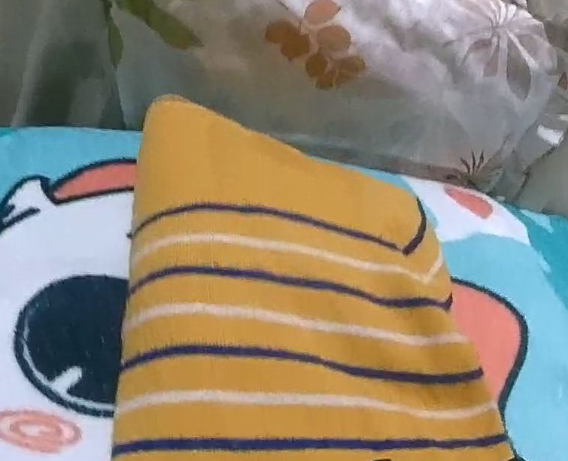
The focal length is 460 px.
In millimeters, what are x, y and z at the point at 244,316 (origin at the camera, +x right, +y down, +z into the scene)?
(-18, 40, 211)

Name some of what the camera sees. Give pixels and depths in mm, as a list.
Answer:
- yellow striped garment [289, 347]: 210 mm

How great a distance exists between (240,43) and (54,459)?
31.1 centimetres

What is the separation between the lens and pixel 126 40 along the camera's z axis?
337 millimetres

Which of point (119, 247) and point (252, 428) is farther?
point (119, 247)

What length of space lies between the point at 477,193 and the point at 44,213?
42.5cm

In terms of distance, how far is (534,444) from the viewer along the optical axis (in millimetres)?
278

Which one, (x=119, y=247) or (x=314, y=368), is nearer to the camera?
(x=314, y=368)

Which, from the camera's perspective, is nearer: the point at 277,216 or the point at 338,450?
the point at 338,450

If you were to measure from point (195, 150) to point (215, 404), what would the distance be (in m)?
0.162

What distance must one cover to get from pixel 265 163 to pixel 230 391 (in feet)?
0.500

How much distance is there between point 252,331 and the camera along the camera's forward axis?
208 mm

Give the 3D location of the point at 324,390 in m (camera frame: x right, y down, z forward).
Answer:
(0.020, 0.071, 0.203)

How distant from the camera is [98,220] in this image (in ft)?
0.991

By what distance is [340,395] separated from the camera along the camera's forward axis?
0.671ft

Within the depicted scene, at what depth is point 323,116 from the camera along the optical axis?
1.308ft

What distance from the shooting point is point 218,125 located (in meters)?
0.325

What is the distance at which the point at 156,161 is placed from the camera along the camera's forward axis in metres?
0.276
